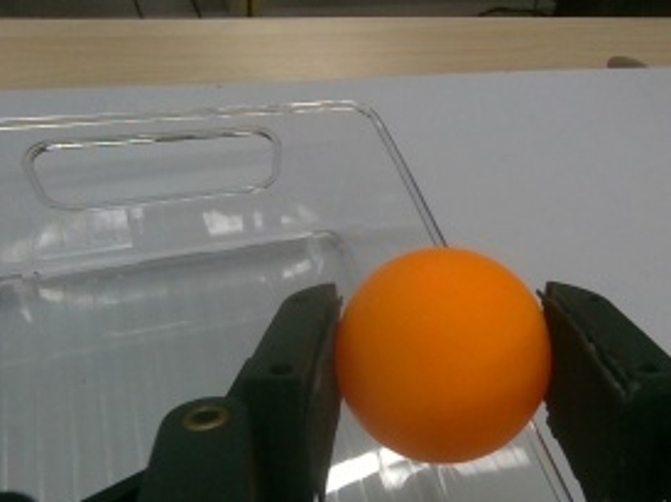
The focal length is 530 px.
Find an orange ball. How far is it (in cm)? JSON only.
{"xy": [442, 339], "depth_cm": 7.5}
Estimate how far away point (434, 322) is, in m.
0.075
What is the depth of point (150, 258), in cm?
23.7
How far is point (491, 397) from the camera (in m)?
0.077
